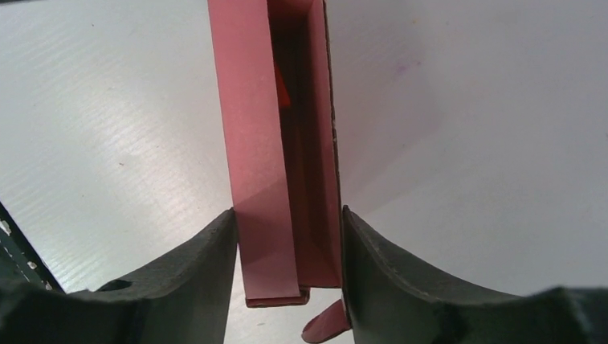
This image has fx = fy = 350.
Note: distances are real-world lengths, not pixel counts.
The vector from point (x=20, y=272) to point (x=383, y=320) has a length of 24.8cm.
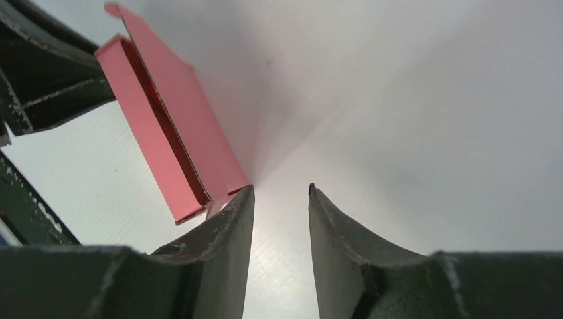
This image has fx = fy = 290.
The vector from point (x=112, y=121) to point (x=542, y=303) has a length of 31.8cm.
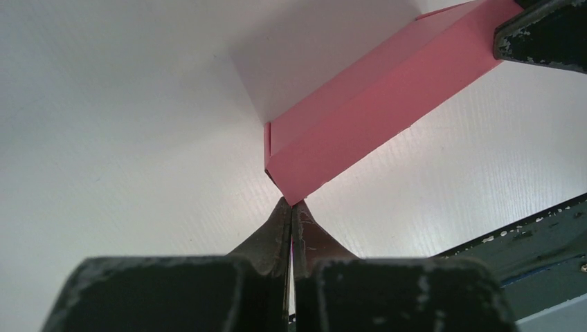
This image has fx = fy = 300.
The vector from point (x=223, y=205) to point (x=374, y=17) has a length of 17.0cm.
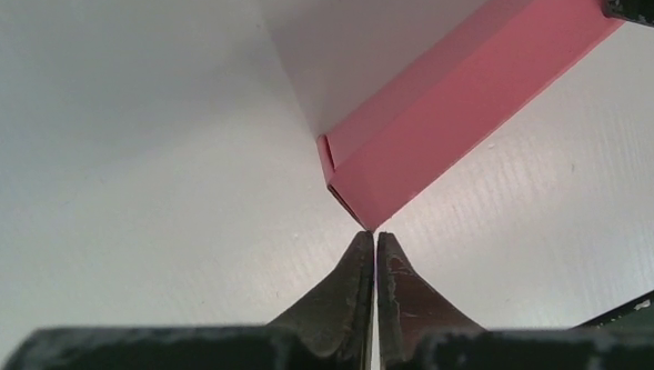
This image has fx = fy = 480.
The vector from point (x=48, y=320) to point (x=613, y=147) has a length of 31.3cm.
